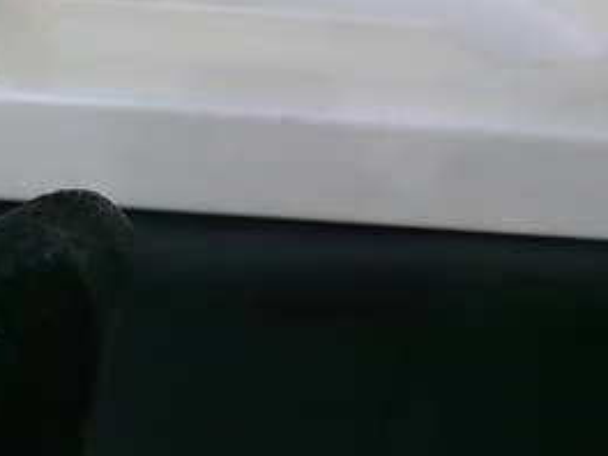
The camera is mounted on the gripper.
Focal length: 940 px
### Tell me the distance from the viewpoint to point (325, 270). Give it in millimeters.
~251 mm.

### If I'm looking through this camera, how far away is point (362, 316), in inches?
~10.2 in.

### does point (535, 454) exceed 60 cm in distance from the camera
No.

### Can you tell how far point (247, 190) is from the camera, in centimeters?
~24.9 cm.

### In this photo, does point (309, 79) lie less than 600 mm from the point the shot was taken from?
Yes.

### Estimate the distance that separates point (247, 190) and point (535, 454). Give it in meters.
~0.123 m.

